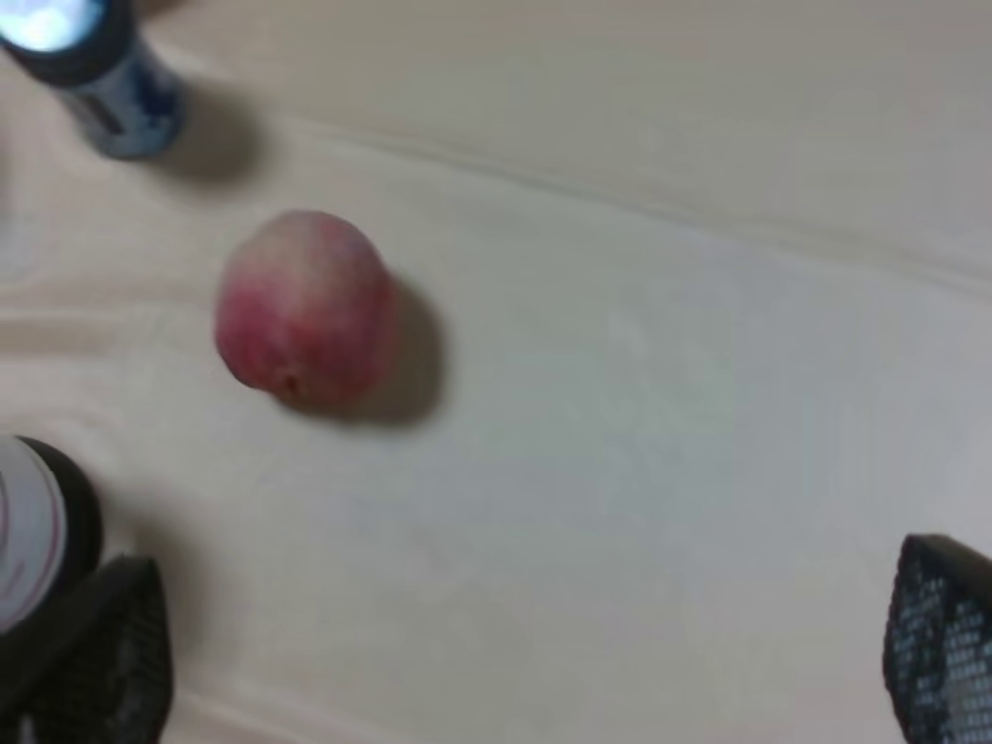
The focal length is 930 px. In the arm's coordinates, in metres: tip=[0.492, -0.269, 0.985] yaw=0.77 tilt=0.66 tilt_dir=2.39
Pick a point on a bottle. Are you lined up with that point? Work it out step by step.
Bottle: pixel (92, 72)
Spot straight below the gripper: (528, 626)
Offset right in the image ≈ -0.155 m
Offset up in the image ≈ 0.196 m
Image right, in the arm's axes = (cos(yaw), sin(yaw)) = (cos(0.77), sin(0.77)) = (0.718, 0.696)
Image up, in the arm's axes = (-sin(yaw), cos(yaw)) = (-0.696, 0.718)
Move = offset right × image right + offset up × image up = -0.155 × (0.718, 0.696) + 0.196 × (-0.696, 0.718) = (-0.248, 0.033) m
New position = tip + move = (0.492, -0.269) + (-0.248, 0.033) = (0.244, -0.236) m
Length of the move = √((-0.248)² + 0.033²) = 0.250 m
Lined up (within 0.02 m)? 0.250 ≥ 0.02, so no
